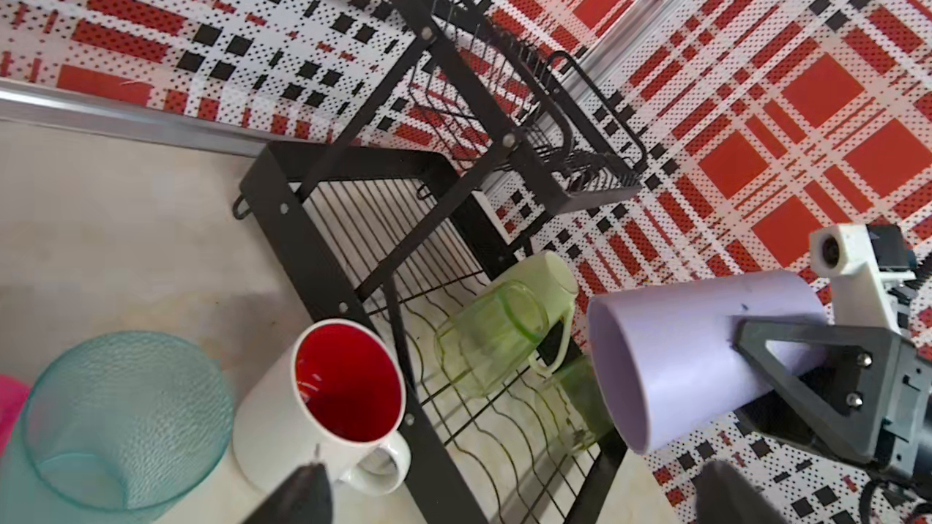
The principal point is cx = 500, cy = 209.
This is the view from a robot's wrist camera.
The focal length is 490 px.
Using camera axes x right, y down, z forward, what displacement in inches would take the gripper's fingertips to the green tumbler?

(-0.8, 2.7, 14.5)

